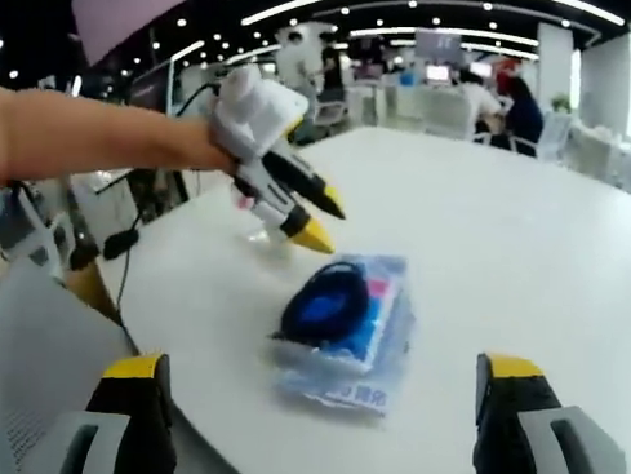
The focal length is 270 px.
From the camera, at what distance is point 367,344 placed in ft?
0.818

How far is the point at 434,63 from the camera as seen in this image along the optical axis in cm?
256.4

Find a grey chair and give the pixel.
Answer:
(25, 360)

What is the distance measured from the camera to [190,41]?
12.268ft

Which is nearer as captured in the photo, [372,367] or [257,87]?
[257,87]

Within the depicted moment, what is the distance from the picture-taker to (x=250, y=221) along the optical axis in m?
0.529

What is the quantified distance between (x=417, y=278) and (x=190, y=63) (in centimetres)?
545.1

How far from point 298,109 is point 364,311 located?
0.205 meters

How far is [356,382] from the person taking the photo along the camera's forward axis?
22.0 centimetres

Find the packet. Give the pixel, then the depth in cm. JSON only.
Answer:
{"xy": [345, 328], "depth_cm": 25.0}

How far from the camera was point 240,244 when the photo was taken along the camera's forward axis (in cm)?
46.5

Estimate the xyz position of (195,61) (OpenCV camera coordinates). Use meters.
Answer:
(-2.240, -3.262, 3.979)

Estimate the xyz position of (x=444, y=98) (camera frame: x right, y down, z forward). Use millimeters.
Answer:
(1042, -1127, 1849)

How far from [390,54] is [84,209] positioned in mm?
5493

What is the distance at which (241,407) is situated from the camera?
0.729ft

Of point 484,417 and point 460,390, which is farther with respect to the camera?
point 460,390

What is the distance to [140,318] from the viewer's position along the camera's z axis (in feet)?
1.075

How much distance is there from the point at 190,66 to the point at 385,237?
5330 mm

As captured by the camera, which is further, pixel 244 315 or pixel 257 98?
pixel 244 315
